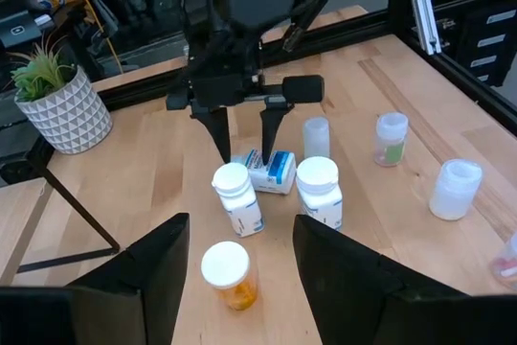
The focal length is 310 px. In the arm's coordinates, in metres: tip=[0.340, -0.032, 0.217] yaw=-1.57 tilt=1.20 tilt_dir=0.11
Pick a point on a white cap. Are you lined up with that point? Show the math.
White cap: pixel (227, 273)
Where the gripper would land, going straight down: below the picture
Error right in the picture ≈ -0.042 m
Error up in the picture ≈ 0.080 m
Picture right, in the arm's axes = (cos(yaw), sin(yaw)) = (cos(-1.57), sin(-1.57)) = (0.001, -1.000)
Picture up, in the arm's axes = (-sin(yaw), cos(yaw)) = (1.000, 0.001)
Move = error right * picture right + error up * picture up = -0.042 * (0.001, -1.000) + 0.080 * (1.000, 0.001) = (0.080, 0.042) m
Target = tip + move = (0.340, -0.032) + (0.080, 0.042) = (0.420, 0.010) m
Distance to move = sqrt(0.080^2 + 0.042^2) = 0.090 m
Lined up (within 0.02 m)? 0.090 >= 0.02, so no
